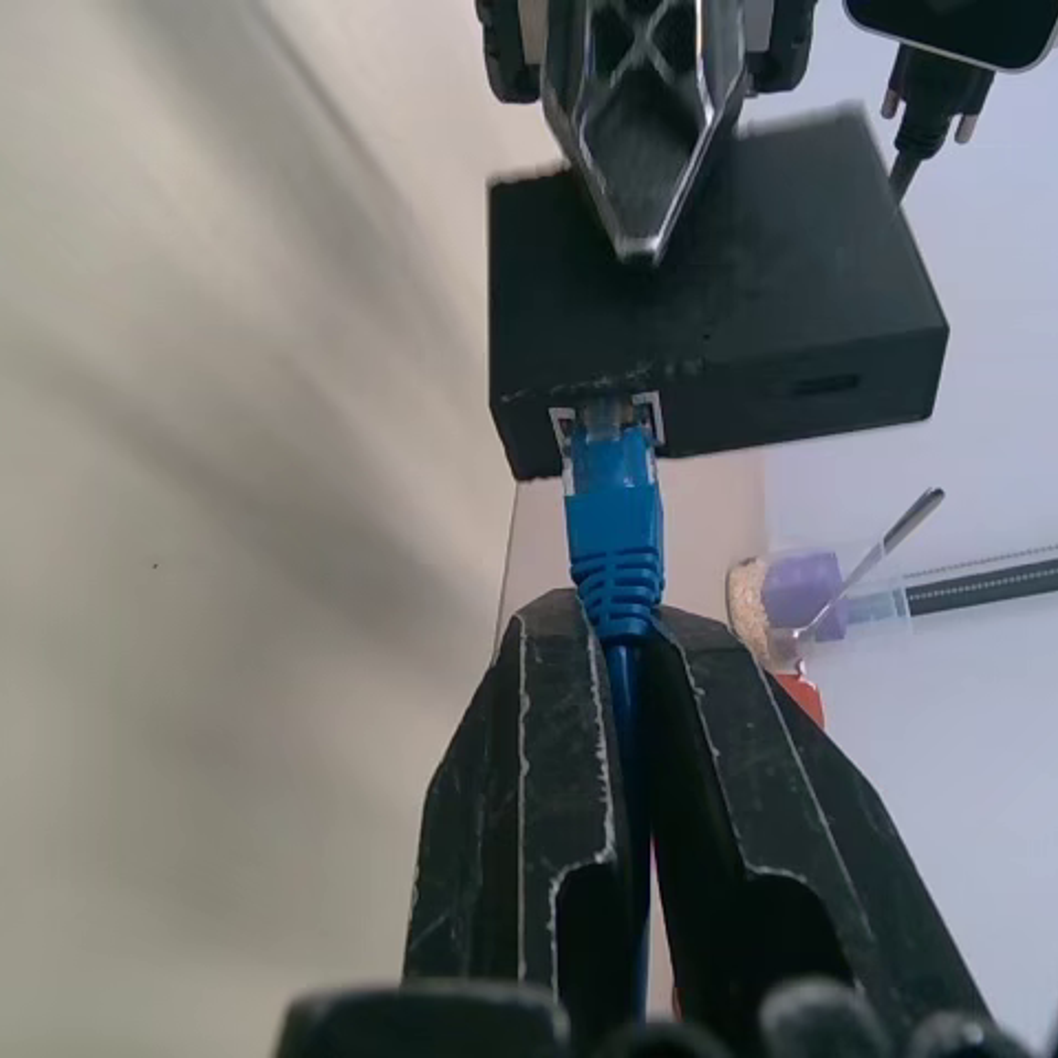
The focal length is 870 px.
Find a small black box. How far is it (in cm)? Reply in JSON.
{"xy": [785, 320], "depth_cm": 11.6}
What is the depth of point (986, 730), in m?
0.706
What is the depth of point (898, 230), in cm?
12.0
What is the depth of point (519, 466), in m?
0.118
